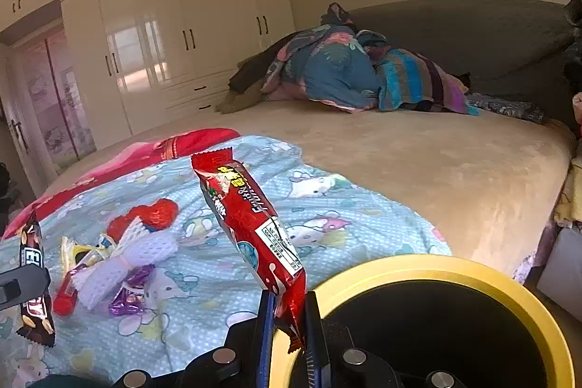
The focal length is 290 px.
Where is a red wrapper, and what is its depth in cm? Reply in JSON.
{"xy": [242, 208], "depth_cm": 13.1}
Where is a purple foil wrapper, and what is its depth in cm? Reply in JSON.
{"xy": [129, 299], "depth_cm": 30.0}
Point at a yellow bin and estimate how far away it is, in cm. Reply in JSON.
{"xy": [425, 312], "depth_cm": 26.8}
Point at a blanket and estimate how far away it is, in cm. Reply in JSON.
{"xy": [341, 225], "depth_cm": 37.1}
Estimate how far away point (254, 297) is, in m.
0.295
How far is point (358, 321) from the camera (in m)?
0.266
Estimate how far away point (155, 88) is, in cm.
236.5
